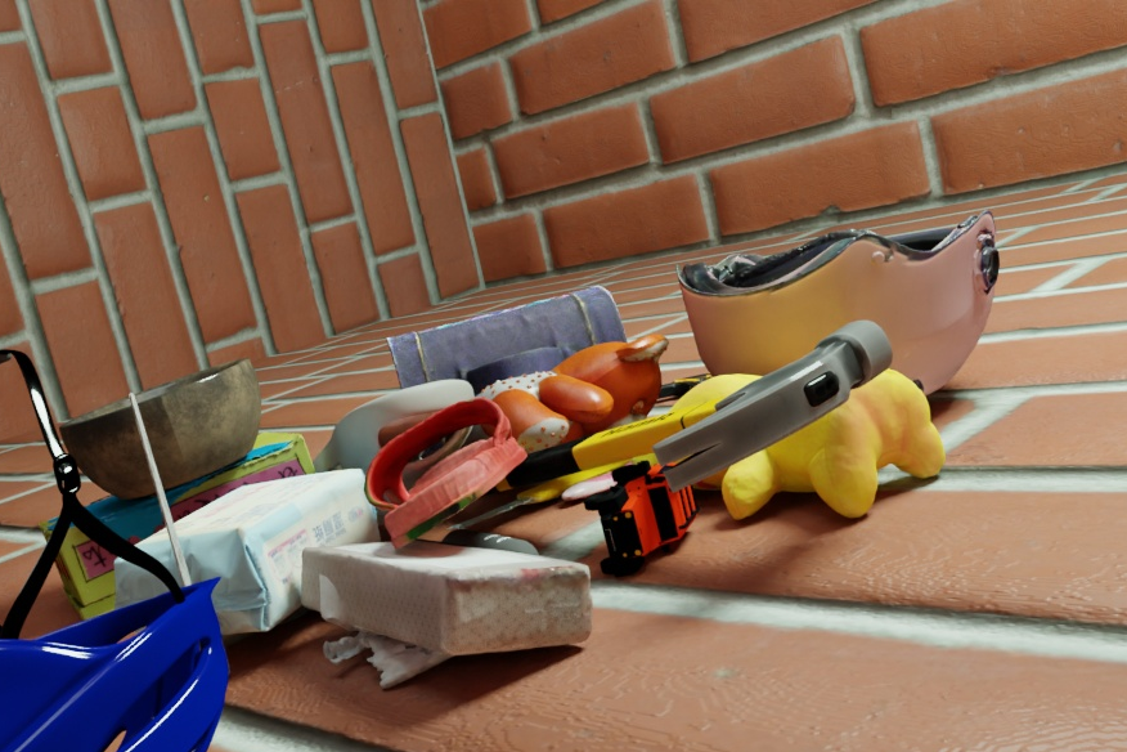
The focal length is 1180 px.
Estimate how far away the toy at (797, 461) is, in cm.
78.9
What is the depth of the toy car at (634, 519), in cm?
73.8
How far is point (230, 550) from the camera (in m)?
0.75
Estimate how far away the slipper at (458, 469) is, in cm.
75.7
